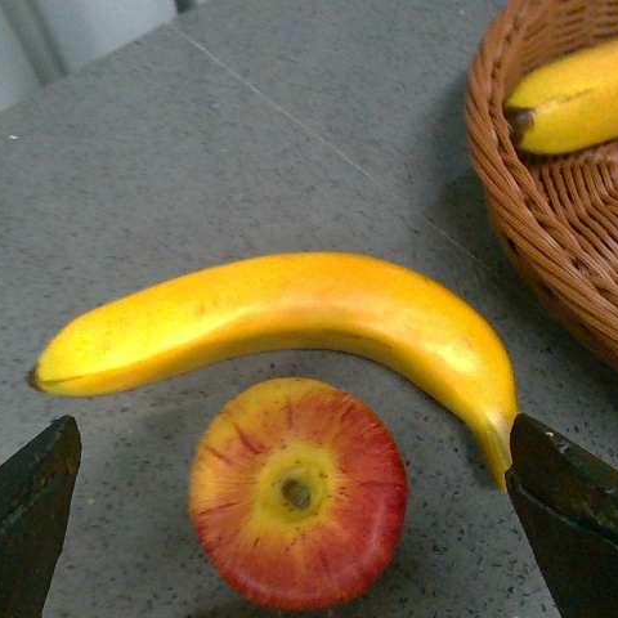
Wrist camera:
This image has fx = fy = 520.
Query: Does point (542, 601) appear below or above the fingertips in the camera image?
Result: In the camera image, point (542, 601) is below the fingertips.
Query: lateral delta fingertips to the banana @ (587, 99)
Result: The side offset from the fingertips to the banana @ (587, 99) works out to 13.7 cm to the right.
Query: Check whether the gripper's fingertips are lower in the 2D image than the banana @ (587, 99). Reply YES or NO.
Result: YES.
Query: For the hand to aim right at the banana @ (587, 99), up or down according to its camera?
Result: To point straight at the banana @ (587, 99), the robot's hand shifts in its camera picture up.
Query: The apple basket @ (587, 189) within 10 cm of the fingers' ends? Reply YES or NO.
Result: NO
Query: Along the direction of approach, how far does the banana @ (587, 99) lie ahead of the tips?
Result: In the pointing direction, the distance still to close between the jaws and the banana @ (587, 99) is 15.1 cm.
